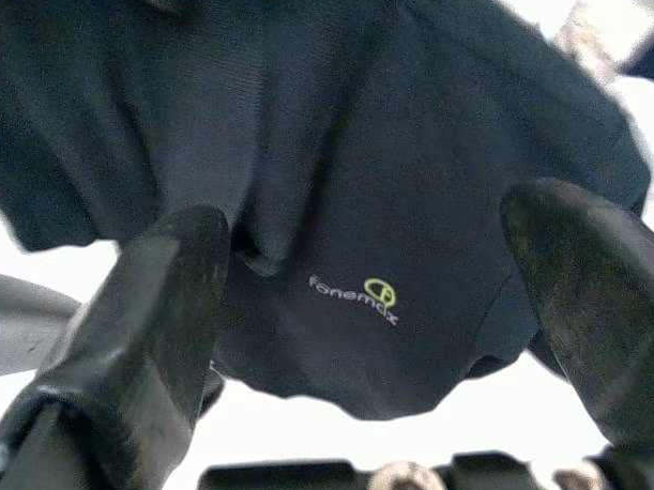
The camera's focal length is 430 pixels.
Operator: Say the depth of pixel [548, 213]. (Unit: millimetres)
Robot: 86 millimeters
Operator: Please compute the straight-line distance between pixel [356, 301] and pixel [548, 213]. (Unit: millimetres)
Robot: 232 millimeters
Operator: Farther one, pixel [639, 319] or pixel [216, 273]?
Robot: Pixel [216, 273]
